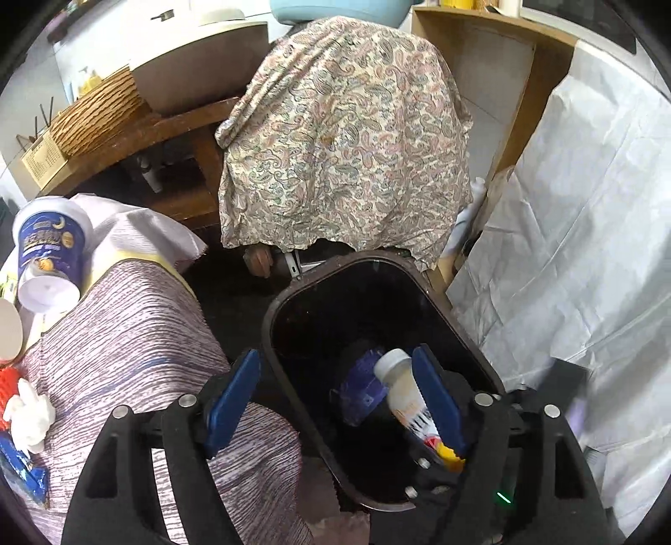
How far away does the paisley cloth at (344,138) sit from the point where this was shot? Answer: 420 mm
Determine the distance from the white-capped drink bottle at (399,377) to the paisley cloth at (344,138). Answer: 405 mm
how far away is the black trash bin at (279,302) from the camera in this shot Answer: 301 mm
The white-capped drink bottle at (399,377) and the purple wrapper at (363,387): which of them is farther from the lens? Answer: the purple wrapper
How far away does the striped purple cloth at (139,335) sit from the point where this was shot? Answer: 114 mm
